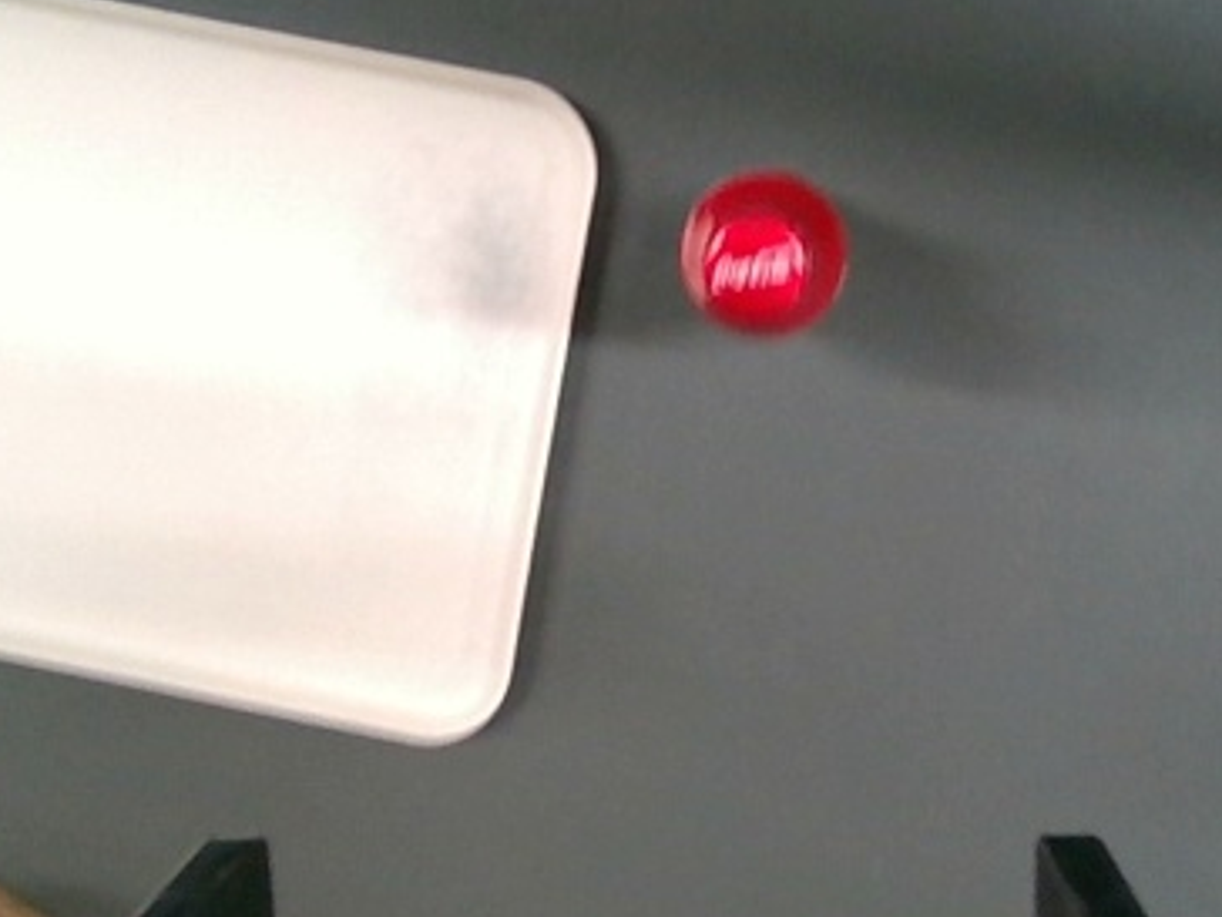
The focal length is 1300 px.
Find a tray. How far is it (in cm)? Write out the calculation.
Location: (82, 334)
Edge pixels: (7, 656), (133, 7)
Size in the image = √((133 − 7)² + (656 − 7)²) = 661 px
Physical size ≈ 27.1 cm
Depth = focal length × physical size ÷ size in the image = 1300 × 27.1 ÷ 661 = 53.3 cm
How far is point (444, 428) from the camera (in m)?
0.52
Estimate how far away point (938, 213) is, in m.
0.50
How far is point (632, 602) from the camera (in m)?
0.53
